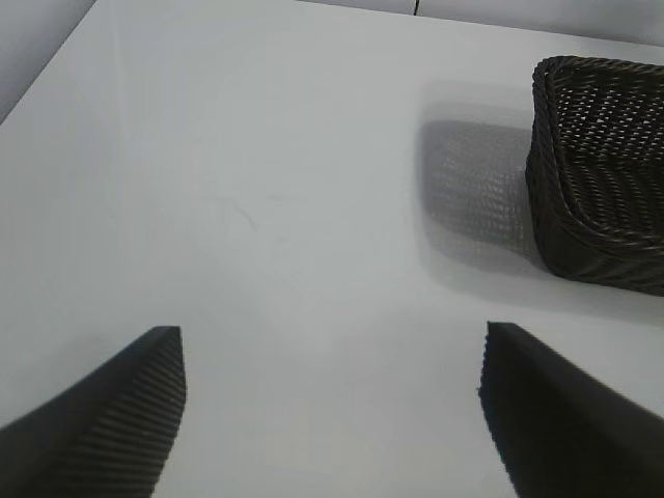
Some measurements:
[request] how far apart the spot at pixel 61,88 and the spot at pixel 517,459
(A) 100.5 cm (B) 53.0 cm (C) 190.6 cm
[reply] B
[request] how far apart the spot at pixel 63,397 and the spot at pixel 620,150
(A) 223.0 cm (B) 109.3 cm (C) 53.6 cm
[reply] C
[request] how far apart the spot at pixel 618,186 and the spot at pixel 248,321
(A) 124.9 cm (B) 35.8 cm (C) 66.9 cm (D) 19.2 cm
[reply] B
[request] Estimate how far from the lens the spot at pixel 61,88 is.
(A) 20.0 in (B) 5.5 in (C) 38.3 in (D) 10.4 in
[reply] A
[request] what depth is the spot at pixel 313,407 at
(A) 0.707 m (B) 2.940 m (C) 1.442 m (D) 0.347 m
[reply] D
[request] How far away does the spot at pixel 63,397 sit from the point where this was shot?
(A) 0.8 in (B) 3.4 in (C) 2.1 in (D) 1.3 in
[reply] B
